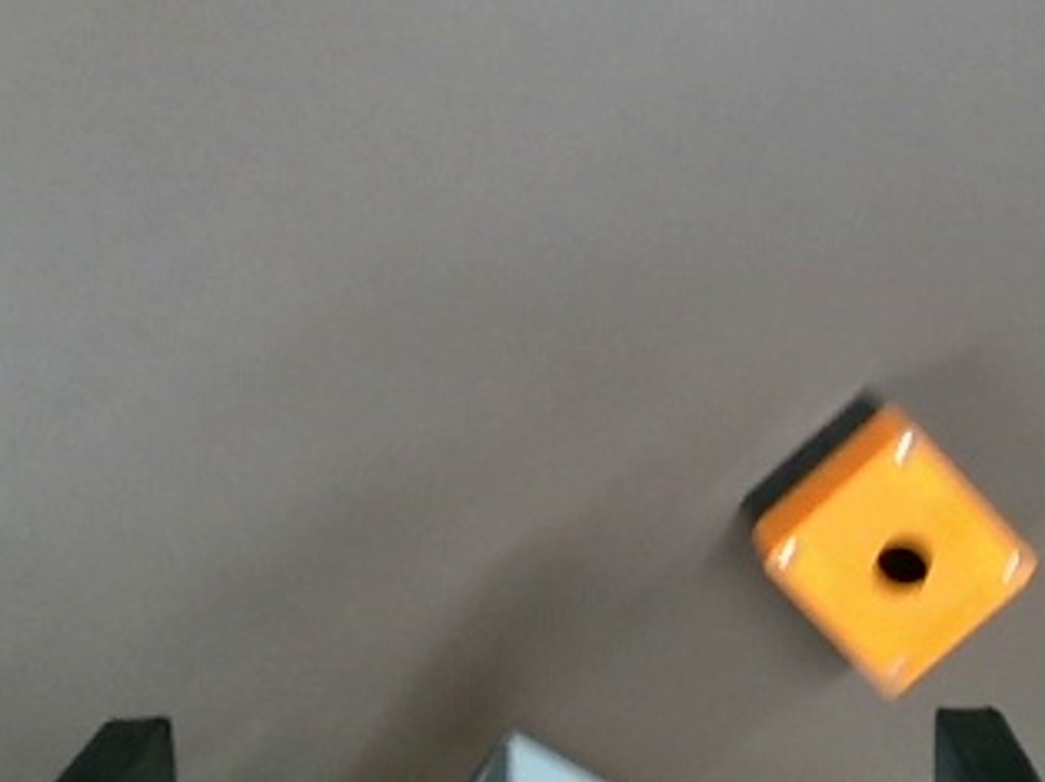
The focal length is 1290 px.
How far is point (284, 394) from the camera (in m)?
0.514
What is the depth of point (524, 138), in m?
0.504
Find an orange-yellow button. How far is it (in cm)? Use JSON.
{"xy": [873, 530], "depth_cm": 47.7}
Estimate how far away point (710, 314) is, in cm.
52.2
